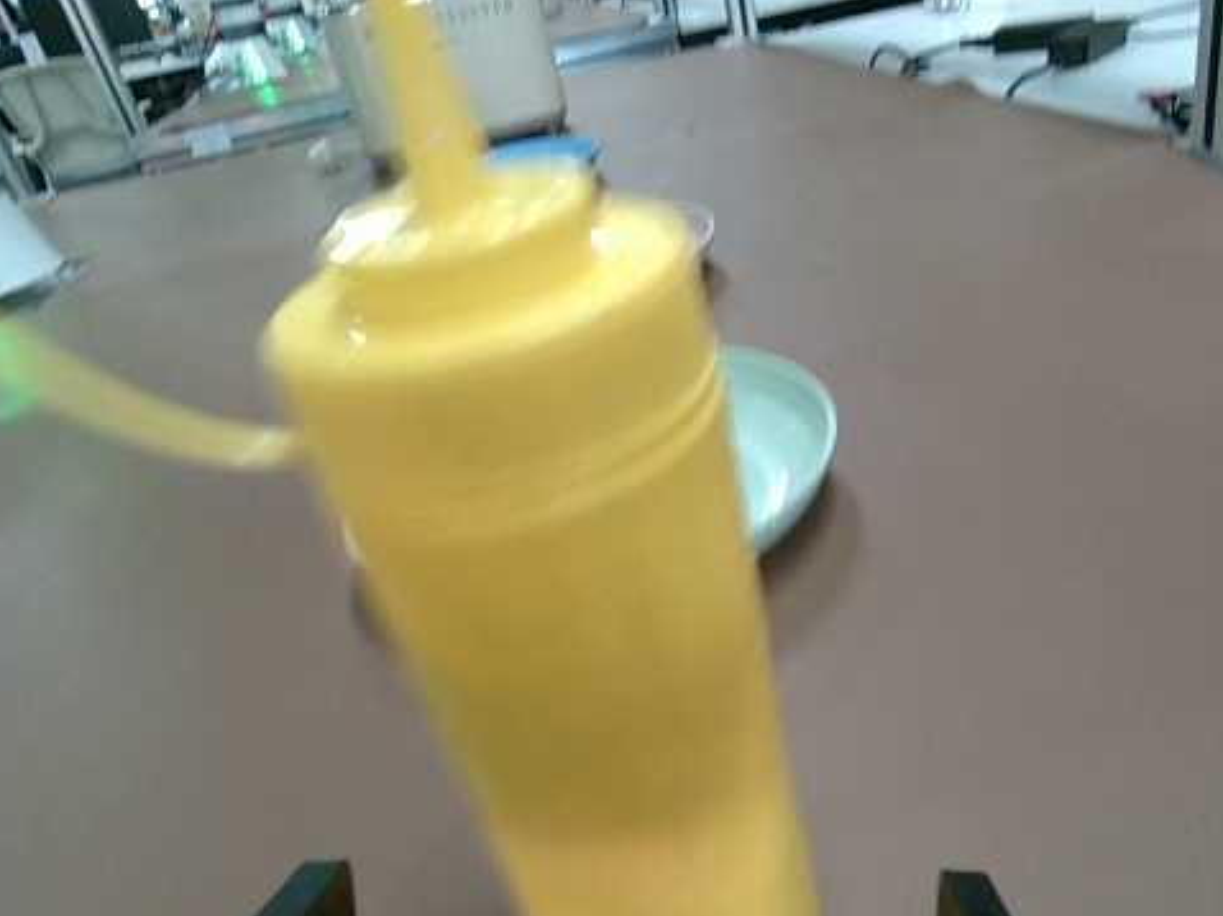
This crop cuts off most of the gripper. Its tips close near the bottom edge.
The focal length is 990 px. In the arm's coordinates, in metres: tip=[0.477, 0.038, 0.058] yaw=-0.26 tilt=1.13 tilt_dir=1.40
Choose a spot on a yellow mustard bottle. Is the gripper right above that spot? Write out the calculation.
Yellow mustard bottle: pixel (495, 359)
Spot straight below the gripper: (654, 892)
Offset right in the picture: about 0.002 m
Offset up in the picture: about 0.006 m
Picture right, in the arm's axes = (cos(yaw), sin(yaw)) = (cos(-0.26), sin(-0.26)) = (0.966, -0.257)
Picture up, in the arm's axes = (-sin(yaw), cos(yaw)) = (0.257, 0.966)
Move = offset right * picture right + offset up * picture up = 0.002 * (0.966, -0.257) + 0.006 * (0.257, 0.966) = (0.003, 0.005) m
Goal = tip + move = (0.477, 0.038) + (0.003, 0.005) = (0.480, 0.043) m
Distance to move = sqrt(0.003^2 + 0.005^2) = 0.006 m
Lined up (within 0.02 m)? 0.006 < 0.02, so yes
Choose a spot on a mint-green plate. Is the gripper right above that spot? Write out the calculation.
Mint-green plate: pixel (784, 418)
Spot straight below the gripper: (654, 892)
Offset right in the picture: about 0.032 m
Offset up in the picture: about 0.277 m
Picture right, in the arm's axes = (cos(yaw), sin(yaw)) = (cos(-0.26), sin(-0.26)) = (0.966, -0.257)
Picture up, in the arm's axes = (-sin(yaw), cos(yaw)) = (0.257, 0.966)
Move = offset right * picture right + offset up * picture up = 0.032 * (0.966, -0.257) + 0.277 * (0.257, 0.966) = (0.102, 0.259) m
Goal = tip + move = (0.477, 0.038) + (0.102, 0.259) = (0.579, 0.297) m
Distance to move = sqrt(0.102^2 + 0.259^2) = 0.278 m
Lined up (within 0.02 m)? 0.278 >= 0.02, so no
